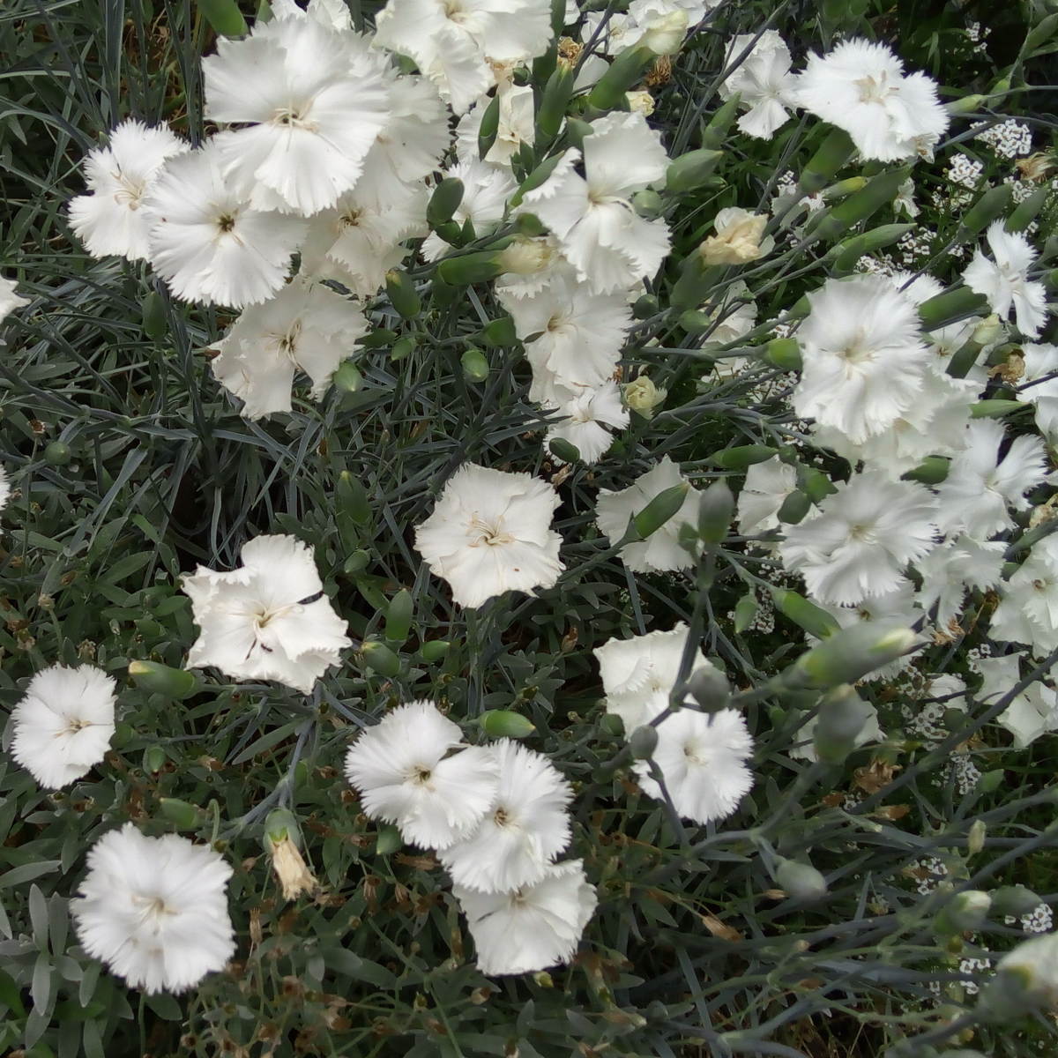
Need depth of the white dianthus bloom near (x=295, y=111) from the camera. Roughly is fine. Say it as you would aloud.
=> thirty-six centimetres
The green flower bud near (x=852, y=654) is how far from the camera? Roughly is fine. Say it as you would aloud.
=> thirty-four centimetres
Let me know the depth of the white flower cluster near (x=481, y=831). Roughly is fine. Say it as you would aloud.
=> thirty-eight centimetres
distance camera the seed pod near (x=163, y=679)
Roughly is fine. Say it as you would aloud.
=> thirty-eight centimetres
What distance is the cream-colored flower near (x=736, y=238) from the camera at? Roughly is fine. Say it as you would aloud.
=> thirty-nine centimetres
